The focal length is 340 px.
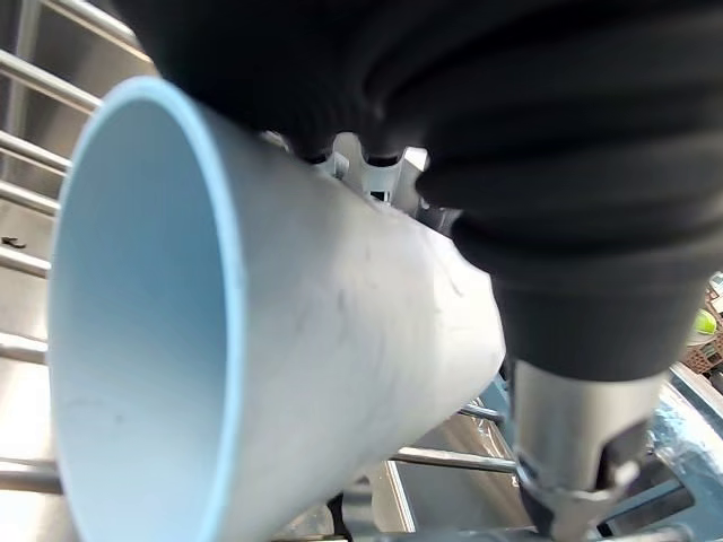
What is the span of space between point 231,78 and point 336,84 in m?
0.019

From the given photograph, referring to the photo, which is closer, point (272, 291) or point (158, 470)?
point (272, 291)

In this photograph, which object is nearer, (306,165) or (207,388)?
(306,165)

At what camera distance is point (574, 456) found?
7.2cm

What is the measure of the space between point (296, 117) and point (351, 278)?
0.125 ft

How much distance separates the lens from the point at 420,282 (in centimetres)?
8.6

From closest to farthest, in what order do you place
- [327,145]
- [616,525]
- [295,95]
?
[295,95] → [327,145] → [616,525]

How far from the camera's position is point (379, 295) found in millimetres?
72

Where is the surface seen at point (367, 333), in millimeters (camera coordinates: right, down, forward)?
(-1, 11, 69)

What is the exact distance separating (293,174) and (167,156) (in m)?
0.036

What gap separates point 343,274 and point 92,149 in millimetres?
62

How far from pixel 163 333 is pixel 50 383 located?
0.026 meters

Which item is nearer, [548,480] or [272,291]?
[272,291]

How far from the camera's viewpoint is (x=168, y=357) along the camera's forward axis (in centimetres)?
9.6

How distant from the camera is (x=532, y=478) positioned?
0.078m

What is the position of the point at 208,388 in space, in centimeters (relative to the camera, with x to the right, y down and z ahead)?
(-4.6, 3.1, 9.6)

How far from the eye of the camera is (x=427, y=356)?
8.8 cm

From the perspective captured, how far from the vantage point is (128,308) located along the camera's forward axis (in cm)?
9.4

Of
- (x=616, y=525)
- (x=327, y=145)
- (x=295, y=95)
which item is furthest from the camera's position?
(x=616, y=525)

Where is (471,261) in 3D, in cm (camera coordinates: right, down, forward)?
(2.0, -0.4, 6.8)

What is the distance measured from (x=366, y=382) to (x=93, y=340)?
7.5 cm

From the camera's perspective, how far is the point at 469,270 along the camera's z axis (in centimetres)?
10.9

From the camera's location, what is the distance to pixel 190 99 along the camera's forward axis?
0.056 m
